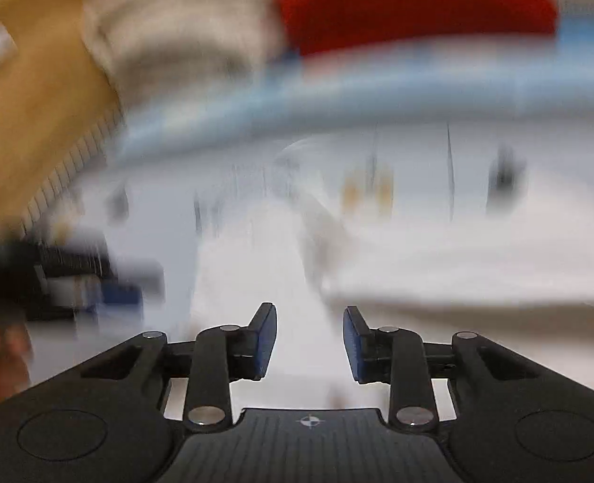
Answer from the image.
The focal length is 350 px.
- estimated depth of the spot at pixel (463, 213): 0.33 m.
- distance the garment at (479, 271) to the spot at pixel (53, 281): 0.33 m.
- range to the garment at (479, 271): 0.28 m.
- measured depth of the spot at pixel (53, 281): 0.19 m.
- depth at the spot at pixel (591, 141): 0.32 m.
